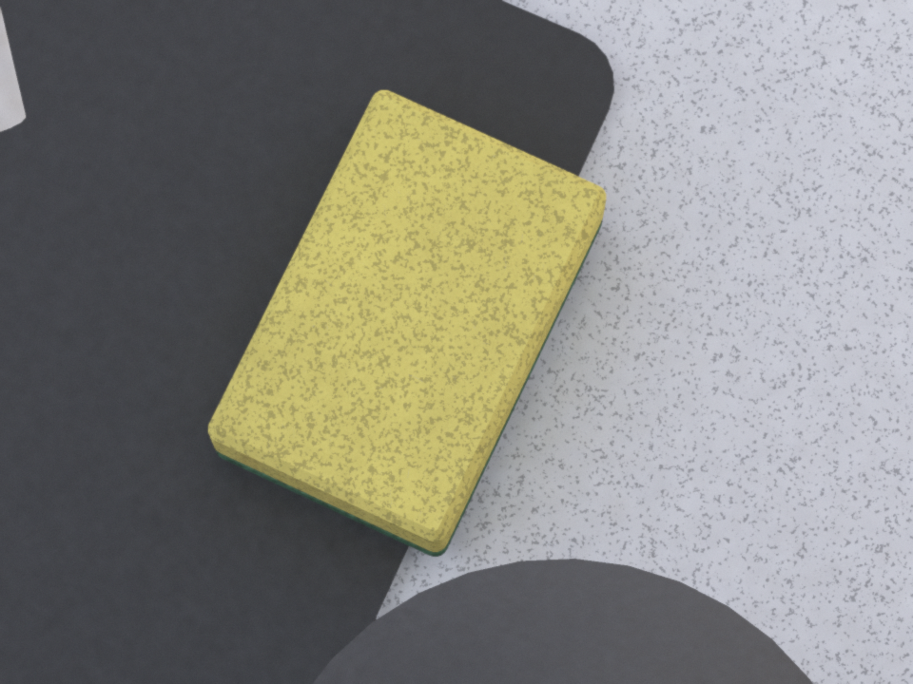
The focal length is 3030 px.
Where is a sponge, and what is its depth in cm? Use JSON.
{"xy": [408, 322], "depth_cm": 65.0}
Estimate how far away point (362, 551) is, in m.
0.663
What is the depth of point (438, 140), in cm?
65.9
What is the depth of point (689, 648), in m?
0.407
